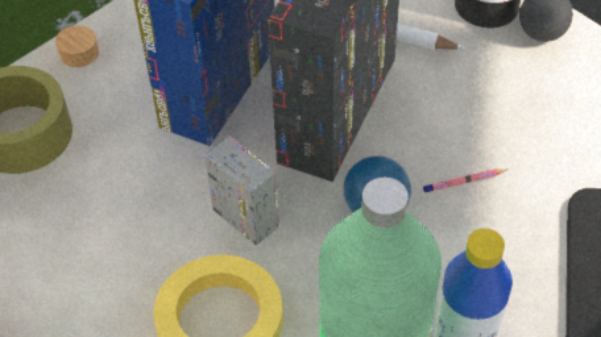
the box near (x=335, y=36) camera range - 93.8 cm
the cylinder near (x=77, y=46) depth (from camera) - 119.2 cm
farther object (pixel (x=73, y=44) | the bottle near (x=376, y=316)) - Pixel (x=73, y=44)
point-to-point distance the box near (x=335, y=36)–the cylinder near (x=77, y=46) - 37.1 cm
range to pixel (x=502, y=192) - 108.9 cm
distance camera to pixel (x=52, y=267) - 104.6 cm
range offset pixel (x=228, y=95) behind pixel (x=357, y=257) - 40.1 cm
